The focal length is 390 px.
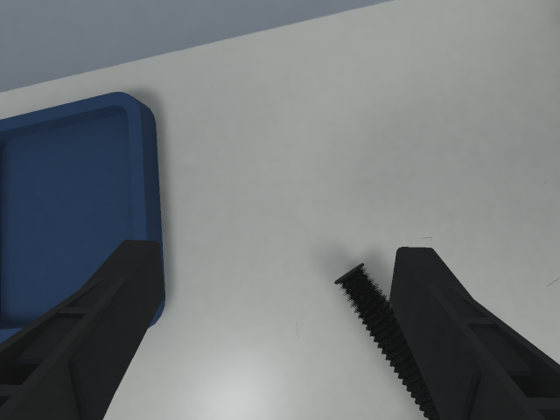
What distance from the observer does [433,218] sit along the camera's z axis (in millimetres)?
173

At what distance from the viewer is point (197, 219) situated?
0.666 ft

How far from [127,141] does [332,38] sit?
0.406 ft

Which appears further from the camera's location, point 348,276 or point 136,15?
point 136,15

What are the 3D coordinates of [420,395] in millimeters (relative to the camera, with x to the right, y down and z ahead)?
(54, 72, 150)

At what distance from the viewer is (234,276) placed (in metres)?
0.194

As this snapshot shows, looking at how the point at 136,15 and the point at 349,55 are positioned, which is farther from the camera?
the point at 136,15

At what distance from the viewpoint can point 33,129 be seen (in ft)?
0.749

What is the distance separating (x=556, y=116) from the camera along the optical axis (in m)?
0.165

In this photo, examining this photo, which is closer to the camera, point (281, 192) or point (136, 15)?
point (281, 192)

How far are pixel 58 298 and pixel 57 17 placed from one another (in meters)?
0.660

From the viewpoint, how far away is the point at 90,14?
0.678 m

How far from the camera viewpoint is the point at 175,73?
0.218m

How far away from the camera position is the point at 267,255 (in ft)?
0.626

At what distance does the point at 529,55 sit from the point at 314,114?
0.322 ft

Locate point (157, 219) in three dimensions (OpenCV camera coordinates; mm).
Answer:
(-65, 5, 205)

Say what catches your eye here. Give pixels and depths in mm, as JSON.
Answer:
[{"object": "tray", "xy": [73, 199], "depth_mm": 221}, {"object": "bolt", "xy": [388, 335], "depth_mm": 154}]
